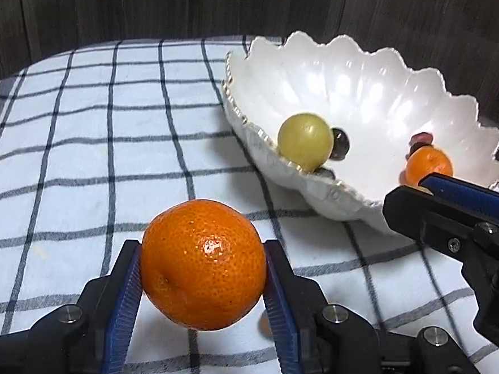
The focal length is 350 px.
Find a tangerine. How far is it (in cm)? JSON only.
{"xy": [203, 254], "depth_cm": 9.7}
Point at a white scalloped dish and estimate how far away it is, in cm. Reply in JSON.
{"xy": [367, 93], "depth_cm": 37.8}
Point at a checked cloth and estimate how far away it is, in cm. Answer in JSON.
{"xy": [93, 139], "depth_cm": 31.3}
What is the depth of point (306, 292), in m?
0.088
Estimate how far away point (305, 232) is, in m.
0.250
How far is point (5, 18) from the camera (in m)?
0.460
